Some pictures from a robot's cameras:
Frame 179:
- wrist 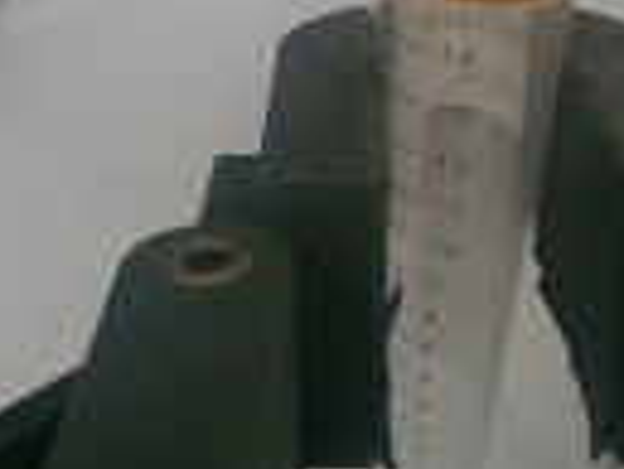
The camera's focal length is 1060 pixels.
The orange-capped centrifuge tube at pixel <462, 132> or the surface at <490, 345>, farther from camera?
The surface at <490, 345>
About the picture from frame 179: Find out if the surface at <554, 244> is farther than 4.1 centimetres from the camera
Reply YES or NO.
YES
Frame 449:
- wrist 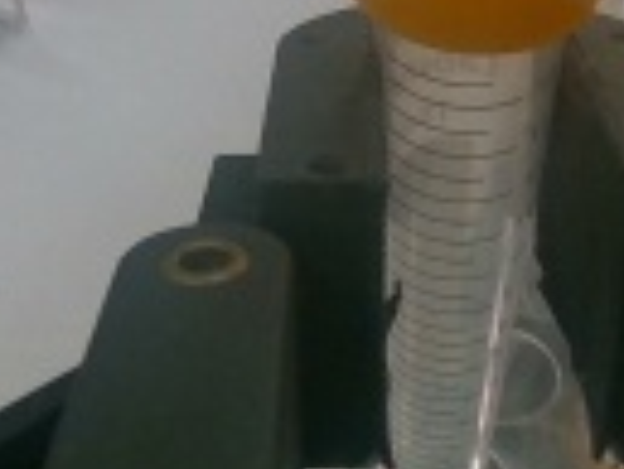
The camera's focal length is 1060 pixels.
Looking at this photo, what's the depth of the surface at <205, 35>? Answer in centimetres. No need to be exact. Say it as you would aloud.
Thirty-seven centimetres
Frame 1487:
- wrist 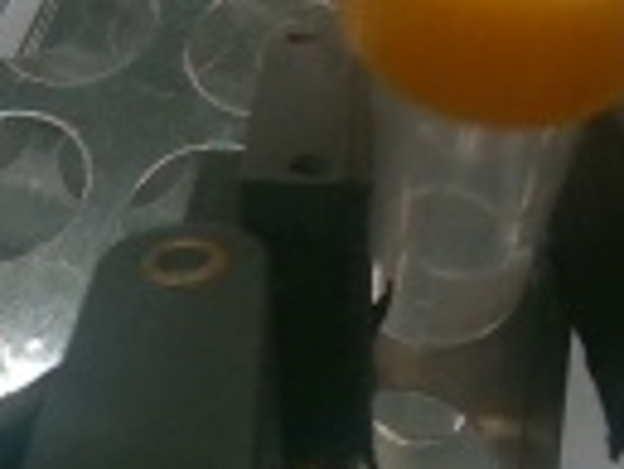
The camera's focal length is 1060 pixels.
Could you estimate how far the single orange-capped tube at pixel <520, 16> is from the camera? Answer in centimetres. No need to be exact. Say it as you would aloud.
Five centimetres
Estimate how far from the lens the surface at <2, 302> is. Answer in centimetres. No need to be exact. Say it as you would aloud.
Eleven centimetres
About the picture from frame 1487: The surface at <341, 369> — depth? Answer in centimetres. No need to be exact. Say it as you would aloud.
Eight centimetres
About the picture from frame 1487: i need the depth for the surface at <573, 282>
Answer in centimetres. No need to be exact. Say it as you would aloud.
Nine centimetres
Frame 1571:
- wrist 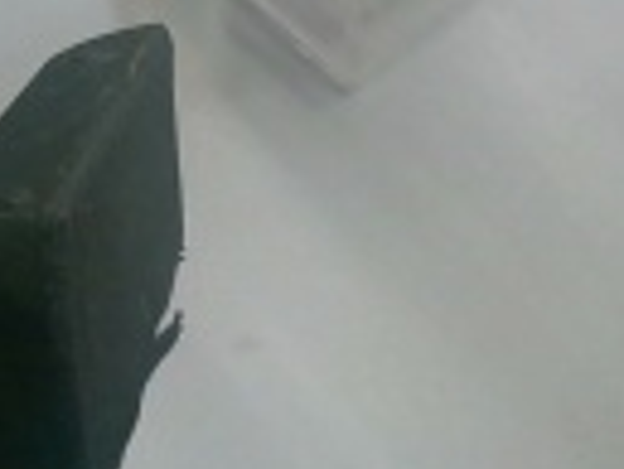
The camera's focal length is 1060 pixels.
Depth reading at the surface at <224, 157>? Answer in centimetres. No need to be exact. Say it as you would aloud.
Twenty-four centimetres
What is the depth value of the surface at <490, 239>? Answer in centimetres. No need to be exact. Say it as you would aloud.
Twenty-two centimetres
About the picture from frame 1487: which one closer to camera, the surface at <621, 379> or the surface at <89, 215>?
The surface at <621, 379>
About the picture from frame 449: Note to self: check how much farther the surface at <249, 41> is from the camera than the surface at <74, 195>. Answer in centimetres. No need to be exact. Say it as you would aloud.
Five centimetres
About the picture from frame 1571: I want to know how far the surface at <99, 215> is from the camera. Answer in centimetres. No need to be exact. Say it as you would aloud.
Eight centimetres
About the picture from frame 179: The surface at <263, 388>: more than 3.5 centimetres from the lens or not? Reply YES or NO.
YES
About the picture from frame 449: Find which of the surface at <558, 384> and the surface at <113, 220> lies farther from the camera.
The surface at <113, 220>
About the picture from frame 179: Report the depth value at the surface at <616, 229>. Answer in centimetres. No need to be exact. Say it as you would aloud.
Eight centimetres
